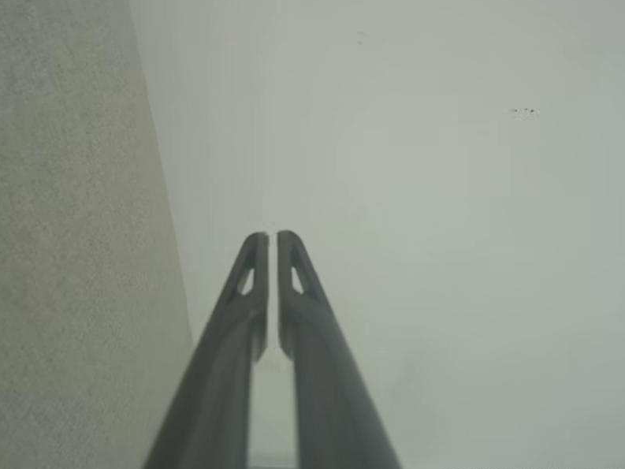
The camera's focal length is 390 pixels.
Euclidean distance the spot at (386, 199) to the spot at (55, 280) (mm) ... 559
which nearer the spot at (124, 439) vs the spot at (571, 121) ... spot at (124, 439)
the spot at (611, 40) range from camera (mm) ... 551
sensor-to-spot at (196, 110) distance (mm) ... 567
